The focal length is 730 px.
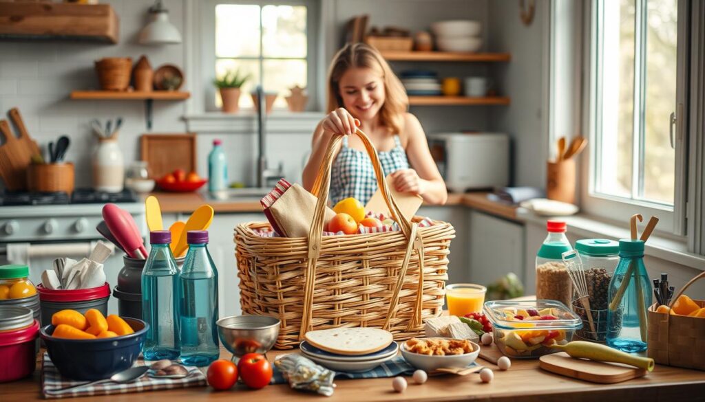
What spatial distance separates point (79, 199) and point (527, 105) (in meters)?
2.32

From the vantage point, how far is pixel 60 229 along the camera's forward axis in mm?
3350

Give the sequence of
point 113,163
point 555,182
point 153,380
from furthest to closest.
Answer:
point 113,163
point 555,182
point 153,380

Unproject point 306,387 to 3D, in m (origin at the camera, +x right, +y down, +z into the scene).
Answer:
(-0.08, 0.33, 1.27)

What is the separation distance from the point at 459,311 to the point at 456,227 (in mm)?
2112

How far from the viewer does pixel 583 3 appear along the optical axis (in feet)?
10.9

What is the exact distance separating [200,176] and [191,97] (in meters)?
0.46

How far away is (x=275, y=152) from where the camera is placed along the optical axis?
14.0ft

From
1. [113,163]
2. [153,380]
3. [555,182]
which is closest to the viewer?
[153,380]

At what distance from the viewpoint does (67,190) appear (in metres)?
3.78

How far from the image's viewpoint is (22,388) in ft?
4.27

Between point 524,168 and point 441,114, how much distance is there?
724 mm

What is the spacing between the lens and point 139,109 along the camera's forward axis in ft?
13.5

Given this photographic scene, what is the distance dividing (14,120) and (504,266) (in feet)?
8.86

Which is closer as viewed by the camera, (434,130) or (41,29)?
(41,29)

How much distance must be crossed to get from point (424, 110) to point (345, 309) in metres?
3.00

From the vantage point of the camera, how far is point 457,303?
178 centimetres

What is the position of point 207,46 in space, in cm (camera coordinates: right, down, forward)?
(-85, -91, 428)

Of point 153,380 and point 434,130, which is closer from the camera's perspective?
point 153,380

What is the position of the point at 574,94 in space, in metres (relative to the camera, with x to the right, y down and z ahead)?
(1.05, -0.50, 3.44)

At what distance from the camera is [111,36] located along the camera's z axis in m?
3.77

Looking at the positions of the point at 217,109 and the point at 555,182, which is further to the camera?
the point at 217,109

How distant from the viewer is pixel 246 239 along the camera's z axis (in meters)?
1.50
